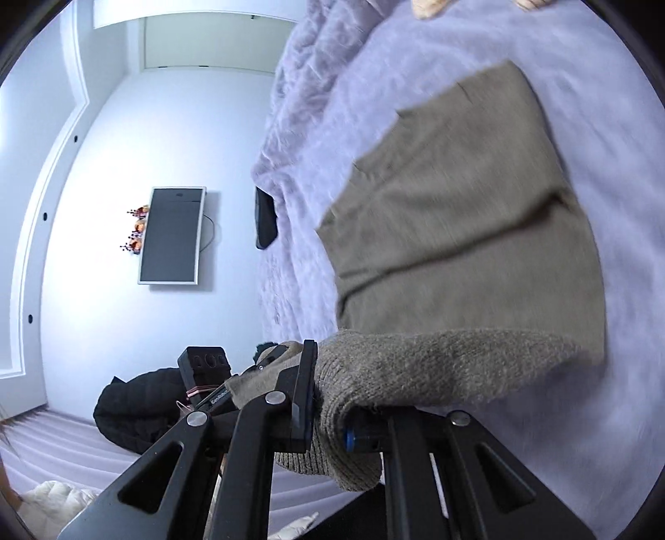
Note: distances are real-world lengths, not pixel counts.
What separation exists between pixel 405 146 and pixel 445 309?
227 millimetres

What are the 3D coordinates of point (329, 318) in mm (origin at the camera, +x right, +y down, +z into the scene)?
(7, 71, 501)

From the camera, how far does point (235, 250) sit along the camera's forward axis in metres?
1.635

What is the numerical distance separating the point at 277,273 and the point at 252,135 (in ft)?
5.298

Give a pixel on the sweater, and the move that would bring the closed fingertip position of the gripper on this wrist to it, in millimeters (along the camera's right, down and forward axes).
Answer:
(456, 207), offset (131, -113, 98)

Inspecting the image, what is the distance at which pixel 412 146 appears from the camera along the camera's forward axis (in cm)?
29.7

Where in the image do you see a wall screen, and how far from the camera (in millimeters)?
(172, 235), 1427 millimeters

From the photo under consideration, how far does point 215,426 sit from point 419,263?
0.275 m

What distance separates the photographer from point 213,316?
149.0 centimetres

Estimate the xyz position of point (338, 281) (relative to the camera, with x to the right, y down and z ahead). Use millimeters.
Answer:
(23, -3, 454)

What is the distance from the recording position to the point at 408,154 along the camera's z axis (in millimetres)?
305

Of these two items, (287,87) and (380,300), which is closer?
(380,300)

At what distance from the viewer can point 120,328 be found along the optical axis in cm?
118.6

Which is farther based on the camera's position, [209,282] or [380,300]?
[209,282]

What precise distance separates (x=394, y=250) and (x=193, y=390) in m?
0.313

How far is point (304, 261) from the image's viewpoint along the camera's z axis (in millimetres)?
627

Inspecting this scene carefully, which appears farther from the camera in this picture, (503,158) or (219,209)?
(219,209)

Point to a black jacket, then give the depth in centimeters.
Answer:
[137, 411], 85.4 centimeters

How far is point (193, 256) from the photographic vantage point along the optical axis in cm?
147.1

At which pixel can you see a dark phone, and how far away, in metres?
(265,216), 0.908 metres

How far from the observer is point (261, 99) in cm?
191.4
